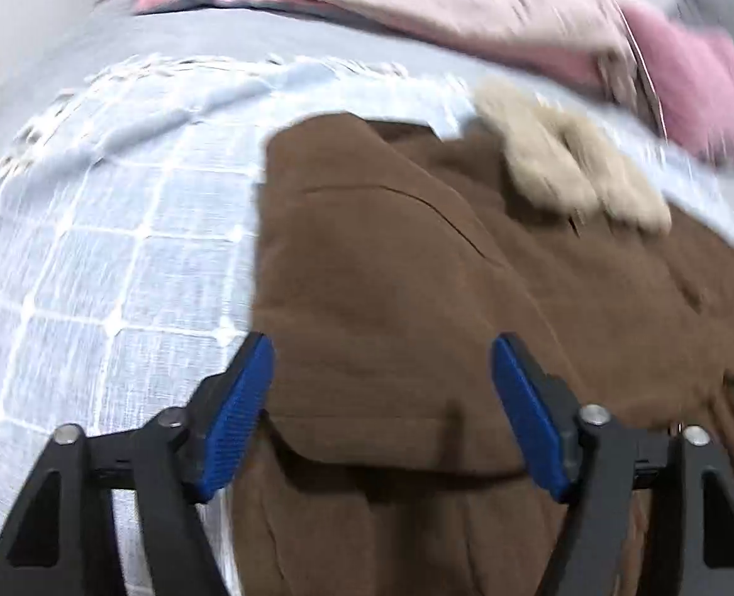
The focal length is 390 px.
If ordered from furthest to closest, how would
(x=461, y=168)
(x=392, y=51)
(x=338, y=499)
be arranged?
(x=392, y=51)
(x=461, y=168)
(x=338, y=499)

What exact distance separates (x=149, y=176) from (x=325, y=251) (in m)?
0.175

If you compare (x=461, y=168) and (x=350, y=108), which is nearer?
(x=461, y=168)

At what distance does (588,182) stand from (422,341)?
27.1 cm

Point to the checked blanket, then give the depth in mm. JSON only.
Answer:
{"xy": [82, 236], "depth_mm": 199}

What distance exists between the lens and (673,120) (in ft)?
1.885

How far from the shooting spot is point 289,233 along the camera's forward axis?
0.550 ft

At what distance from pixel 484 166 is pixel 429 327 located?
0.196 metres

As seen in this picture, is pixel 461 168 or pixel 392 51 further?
pixel 392 51

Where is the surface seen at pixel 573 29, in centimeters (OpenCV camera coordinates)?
(39.2, -49.0, 52.2)

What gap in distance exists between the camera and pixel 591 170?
0.334 metres

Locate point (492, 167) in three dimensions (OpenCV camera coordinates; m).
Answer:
(0.102, -0.104, 0.291)

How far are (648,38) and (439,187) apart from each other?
82.5cm

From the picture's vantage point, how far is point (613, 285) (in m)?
0.264

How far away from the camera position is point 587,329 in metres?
0.232

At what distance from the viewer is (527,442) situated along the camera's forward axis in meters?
0.084

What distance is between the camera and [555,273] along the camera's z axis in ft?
0.846

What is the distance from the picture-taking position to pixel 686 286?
0.286 metres
